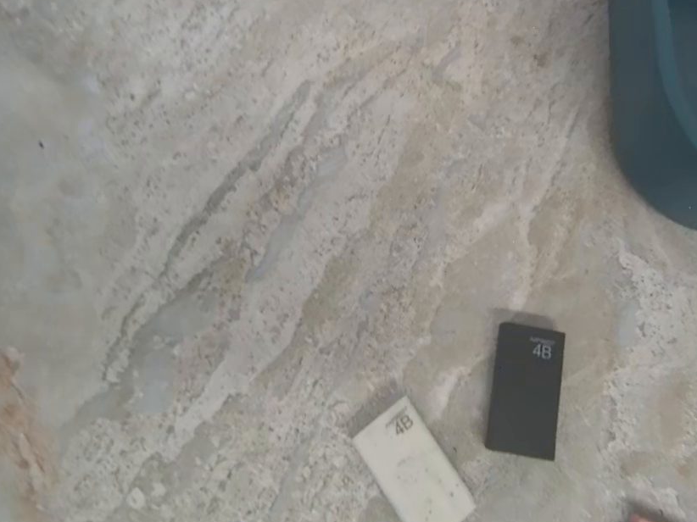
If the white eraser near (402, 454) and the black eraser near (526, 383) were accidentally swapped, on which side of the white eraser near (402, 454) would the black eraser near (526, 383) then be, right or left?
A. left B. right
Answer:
A.
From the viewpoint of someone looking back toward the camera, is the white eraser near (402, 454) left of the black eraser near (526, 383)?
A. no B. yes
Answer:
A.
